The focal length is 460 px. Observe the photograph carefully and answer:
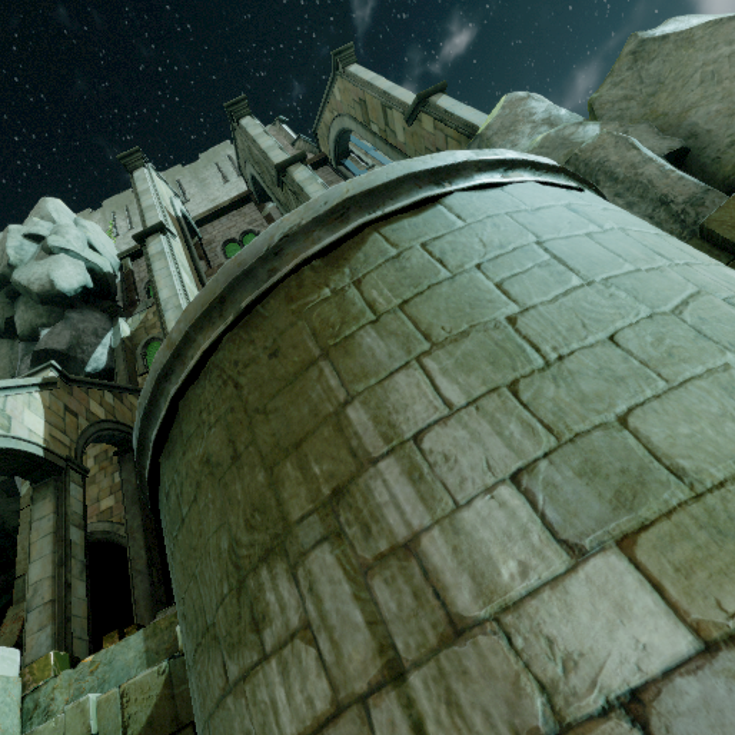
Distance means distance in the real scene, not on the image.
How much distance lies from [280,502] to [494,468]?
1097 mm

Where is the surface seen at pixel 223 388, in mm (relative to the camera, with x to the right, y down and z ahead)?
(-975, 142, 3014)

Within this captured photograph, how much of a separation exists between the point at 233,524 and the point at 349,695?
1125 mm

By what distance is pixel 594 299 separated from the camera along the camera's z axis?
243 centimetres

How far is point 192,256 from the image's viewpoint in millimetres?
14775

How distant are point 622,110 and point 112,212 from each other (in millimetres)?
30544

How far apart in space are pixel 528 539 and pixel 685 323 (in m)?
1.38

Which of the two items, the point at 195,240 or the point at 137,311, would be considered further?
the point at 195,240

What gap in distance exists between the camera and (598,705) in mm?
1426

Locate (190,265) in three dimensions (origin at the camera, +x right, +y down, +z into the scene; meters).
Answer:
(-5.44, -3.12, 13.78)

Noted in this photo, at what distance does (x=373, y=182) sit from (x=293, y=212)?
61cm

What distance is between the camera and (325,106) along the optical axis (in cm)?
2083

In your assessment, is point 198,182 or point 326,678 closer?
point 326,678

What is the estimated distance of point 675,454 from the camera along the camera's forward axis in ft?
5.98

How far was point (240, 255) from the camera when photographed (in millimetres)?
3321

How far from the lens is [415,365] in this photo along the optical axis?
7.77 ft

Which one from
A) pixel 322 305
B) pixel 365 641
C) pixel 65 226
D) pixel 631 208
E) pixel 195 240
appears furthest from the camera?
pixel 195 240

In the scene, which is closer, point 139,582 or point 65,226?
point 139,582

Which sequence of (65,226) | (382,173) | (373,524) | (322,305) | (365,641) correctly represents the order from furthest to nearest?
(65,226) > (382,173) > (322,305) > (373,524) > (365,641)

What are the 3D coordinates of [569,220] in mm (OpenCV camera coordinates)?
(1279, -931, 3066)

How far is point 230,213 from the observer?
2389cm

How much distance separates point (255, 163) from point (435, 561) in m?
17.7

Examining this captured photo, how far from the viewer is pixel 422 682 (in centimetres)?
165
